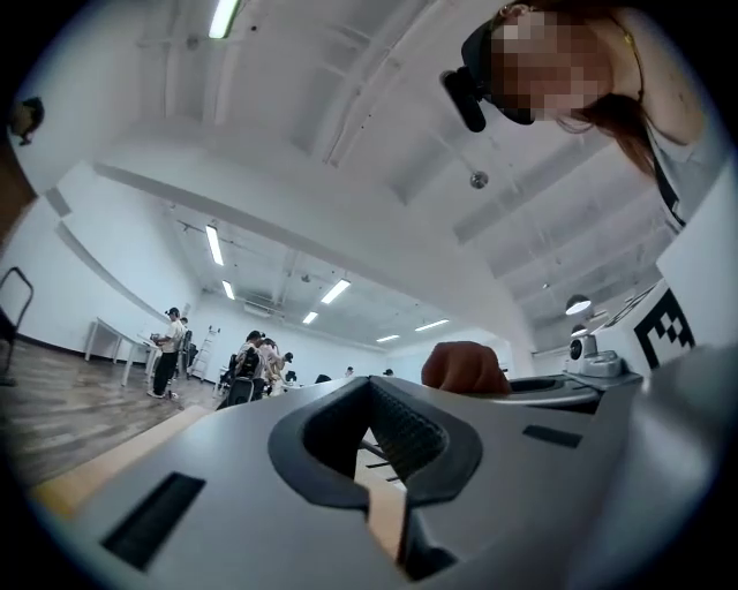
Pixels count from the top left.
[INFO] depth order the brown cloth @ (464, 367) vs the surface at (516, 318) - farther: the surface at (516, 318)
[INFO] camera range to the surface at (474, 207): 2.50 meters
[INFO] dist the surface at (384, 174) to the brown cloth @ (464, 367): 2.73 meters
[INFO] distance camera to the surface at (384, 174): 2.22 meters
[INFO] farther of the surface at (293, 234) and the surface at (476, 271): the surface at (476, 271)
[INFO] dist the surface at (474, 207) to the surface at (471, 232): 0.57 meters
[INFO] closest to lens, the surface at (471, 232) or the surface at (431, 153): the surface at (431, 153)
